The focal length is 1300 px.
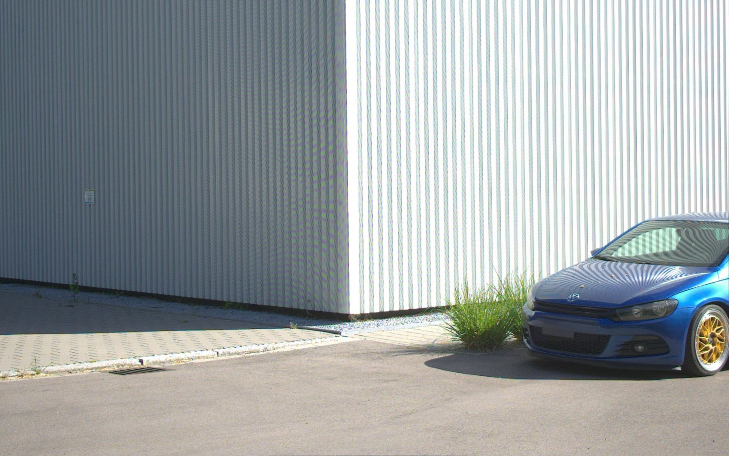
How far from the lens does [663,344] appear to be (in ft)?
35.5

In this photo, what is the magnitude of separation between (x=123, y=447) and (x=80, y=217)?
41.2 ft

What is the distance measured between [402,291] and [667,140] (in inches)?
205

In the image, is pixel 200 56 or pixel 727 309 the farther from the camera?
pixel 200 56

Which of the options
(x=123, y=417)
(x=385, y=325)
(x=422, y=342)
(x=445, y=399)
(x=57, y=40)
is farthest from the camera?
(x=57, y=40)

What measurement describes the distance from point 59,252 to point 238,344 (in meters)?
7.91

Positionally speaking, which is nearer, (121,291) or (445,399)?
(445,399)

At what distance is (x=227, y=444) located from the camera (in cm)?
812

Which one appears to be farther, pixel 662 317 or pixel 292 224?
pixel 292 224

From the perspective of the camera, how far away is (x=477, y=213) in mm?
15910

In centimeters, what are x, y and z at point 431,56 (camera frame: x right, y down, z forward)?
(82, -196, 1541)

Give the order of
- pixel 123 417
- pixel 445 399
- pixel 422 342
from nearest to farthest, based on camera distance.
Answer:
pixel 123 417 < pixel 445 399 < pixel 422 342

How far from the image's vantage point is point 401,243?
15.2m

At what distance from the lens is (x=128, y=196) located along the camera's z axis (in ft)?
62.0

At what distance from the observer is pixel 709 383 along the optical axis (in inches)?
435

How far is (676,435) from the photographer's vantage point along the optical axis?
8751 mm

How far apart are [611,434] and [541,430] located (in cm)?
47

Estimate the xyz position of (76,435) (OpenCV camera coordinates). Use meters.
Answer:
(-1.87, 1.38, 8.52)

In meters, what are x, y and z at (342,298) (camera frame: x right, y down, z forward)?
(-0.23, 0.86, 15.00)

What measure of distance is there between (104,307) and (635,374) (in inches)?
367

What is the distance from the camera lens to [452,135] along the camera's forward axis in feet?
51.2

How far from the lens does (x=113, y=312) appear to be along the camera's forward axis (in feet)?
57.5

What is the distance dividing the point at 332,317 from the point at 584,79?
4737 millimetres
